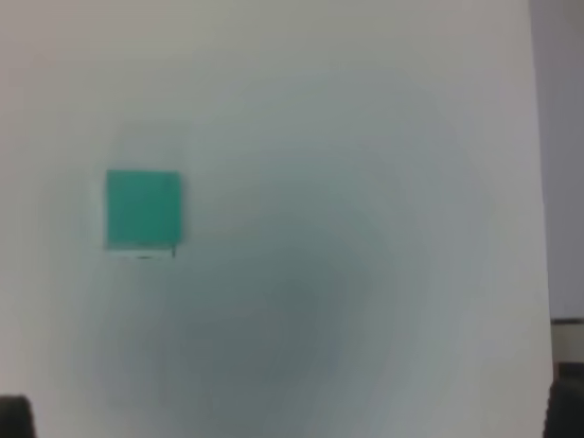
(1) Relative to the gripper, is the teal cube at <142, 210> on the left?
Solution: Yes.
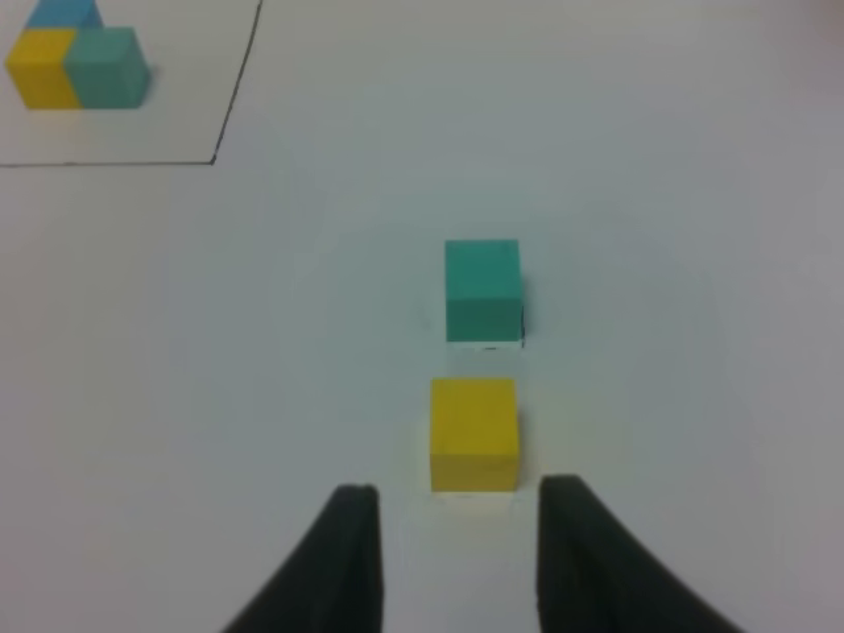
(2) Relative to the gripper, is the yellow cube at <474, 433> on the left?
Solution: No.
